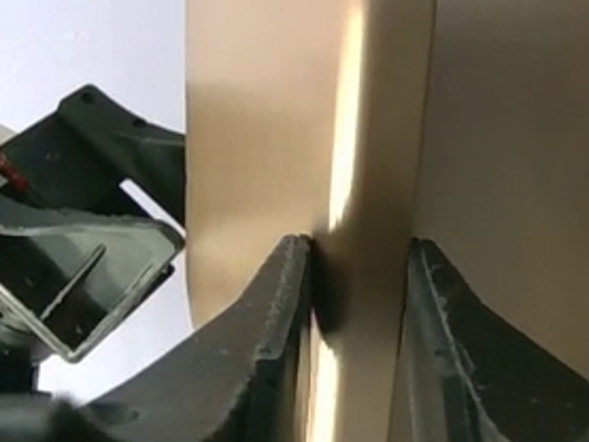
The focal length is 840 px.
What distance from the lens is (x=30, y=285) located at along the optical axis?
0.37 meters

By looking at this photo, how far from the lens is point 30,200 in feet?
1.36

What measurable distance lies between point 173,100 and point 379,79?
77.3 centimetres

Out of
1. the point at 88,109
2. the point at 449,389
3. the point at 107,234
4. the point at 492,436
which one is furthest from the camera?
the point at 88,109

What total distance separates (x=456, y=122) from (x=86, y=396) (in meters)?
0.90

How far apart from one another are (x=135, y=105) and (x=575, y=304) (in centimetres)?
74.9

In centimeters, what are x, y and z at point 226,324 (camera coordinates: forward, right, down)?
(10.3, -0.8, 1.2)

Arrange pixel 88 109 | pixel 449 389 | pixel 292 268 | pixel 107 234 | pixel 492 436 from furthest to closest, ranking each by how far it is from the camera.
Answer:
pixel 88 109 → pixel 107 234 → pixel 292 268 → pixel 449 389 → pixel 492 436

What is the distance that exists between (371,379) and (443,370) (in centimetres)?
5.7

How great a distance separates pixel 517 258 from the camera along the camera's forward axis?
0.533 feet

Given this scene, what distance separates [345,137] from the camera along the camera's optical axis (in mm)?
131

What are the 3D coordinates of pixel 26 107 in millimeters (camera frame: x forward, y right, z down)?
(855, -268, -116)

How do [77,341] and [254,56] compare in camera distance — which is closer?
[254,56]

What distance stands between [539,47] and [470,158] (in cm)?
2.3

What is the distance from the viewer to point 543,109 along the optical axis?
14.8cm

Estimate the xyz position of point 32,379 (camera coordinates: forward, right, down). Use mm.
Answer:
(499, -148, 89)

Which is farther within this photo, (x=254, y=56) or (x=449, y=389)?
(x=254, y=56)

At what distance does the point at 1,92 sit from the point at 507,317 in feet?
2.53

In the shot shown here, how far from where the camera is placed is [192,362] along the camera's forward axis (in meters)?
0.09

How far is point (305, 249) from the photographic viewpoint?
0.453ft

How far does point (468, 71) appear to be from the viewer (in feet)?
0.46

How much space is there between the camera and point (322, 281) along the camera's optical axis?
145 millimetres

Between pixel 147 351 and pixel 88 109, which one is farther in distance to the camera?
pixel 147 351
